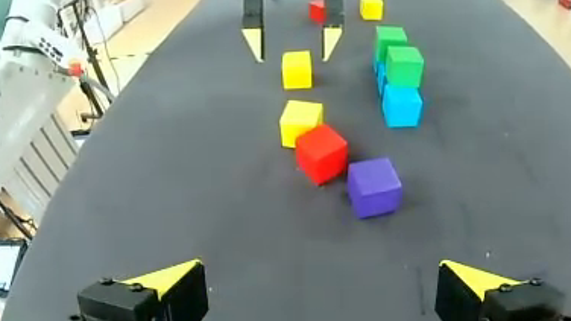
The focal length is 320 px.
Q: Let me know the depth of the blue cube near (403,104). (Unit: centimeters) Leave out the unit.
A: 28.6
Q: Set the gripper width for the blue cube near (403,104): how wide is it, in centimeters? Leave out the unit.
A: 3.7
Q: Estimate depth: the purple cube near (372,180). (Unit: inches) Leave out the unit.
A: 8.7
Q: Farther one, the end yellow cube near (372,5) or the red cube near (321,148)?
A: end yellow cube
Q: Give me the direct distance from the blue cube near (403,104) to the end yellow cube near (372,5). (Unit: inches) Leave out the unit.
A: 10.4
